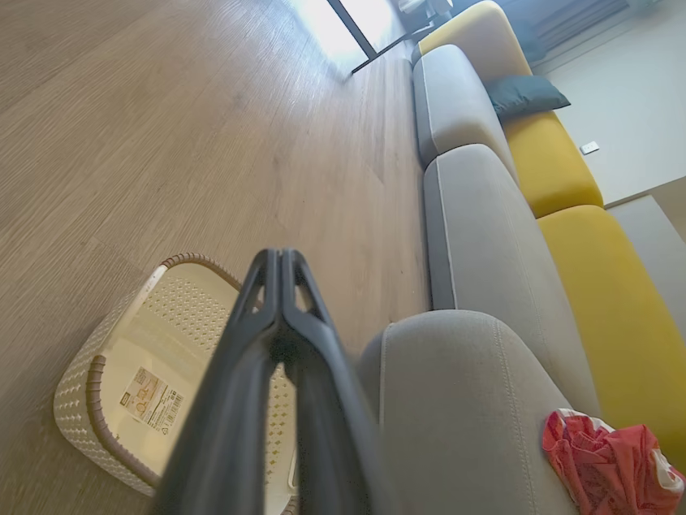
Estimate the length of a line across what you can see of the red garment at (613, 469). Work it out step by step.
True size ≈ 17.6 cm
Edges: (548, 456), (684, 484)
Size in pixels = sqrt((684 - 548)^2 + (484 - 456)^2) = 139 px
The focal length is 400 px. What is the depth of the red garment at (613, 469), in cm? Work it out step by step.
Depth = focal length * true size / size in pixels = 400 * 17.6 / 139 = 50.6 cm
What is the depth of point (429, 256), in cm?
145.1
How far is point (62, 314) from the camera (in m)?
0.48
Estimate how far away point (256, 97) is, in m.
1.03
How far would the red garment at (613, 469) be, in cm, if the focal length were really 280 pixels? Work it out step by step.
Depth = focal length * true size / size in pixels = 280 * 17.6 / 139 = 35.5 cm
